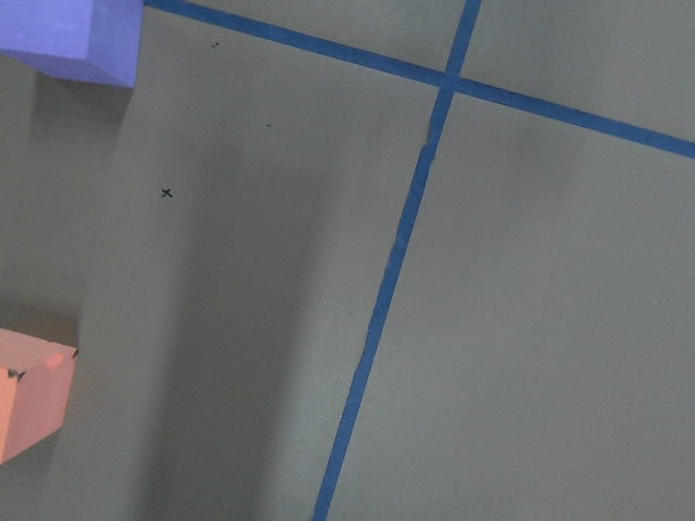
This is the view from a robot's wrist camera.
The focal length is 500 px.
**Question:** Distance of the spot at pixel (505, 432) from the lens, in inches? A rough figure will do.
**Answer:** about 14 in

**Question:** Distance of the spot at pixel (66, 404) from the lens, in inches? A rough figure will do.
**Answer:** about 14 in

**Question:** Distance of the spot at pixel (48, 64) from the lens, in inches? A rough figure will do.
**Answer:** about 12 in

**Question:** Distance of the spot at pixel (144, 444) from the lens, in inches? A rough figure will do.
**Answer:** about 14 in

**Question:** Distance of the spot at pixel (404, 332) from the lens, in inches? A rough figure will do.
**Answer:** about 14 in

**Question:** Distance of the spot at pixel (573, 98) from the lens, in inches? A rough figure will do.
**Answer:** about 13 in

